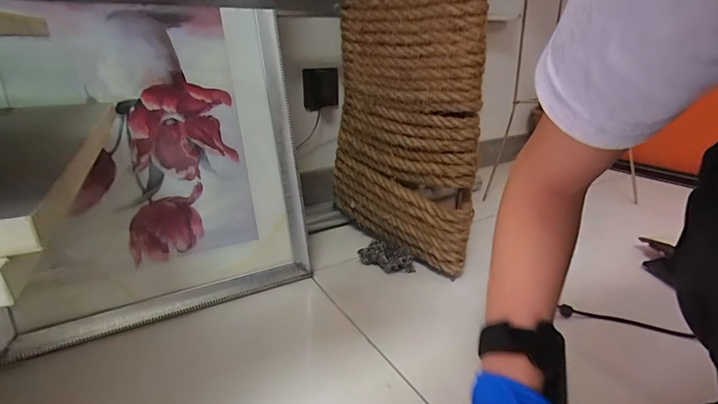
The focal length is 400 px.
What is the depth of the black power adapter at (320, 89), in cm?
93.9
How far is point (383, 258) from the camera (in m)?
0.685
